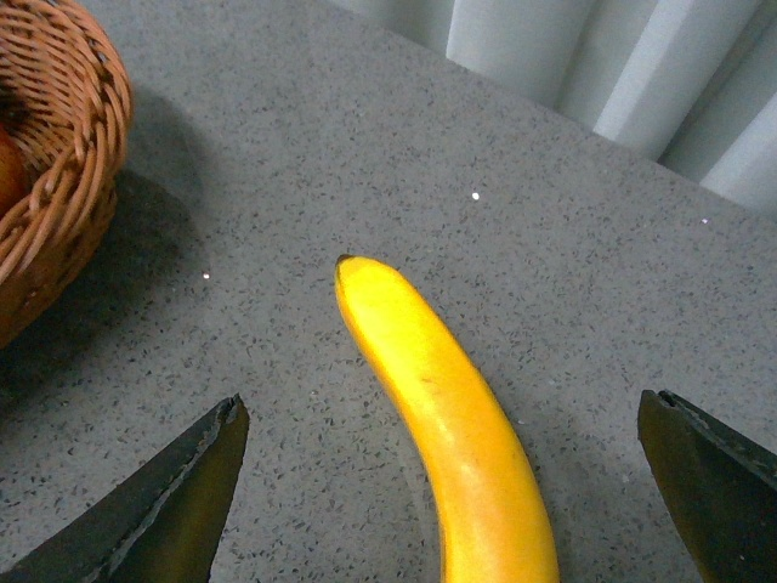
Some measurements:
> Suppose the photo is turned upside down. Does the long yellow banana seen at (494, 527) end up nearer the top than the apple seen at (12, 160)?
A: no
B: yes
B
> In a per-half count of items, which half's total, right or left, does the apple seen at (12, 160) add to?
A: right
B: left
B
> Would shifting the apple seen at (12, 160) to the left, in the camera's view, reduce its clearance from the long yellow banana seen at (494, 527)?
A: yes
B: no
B
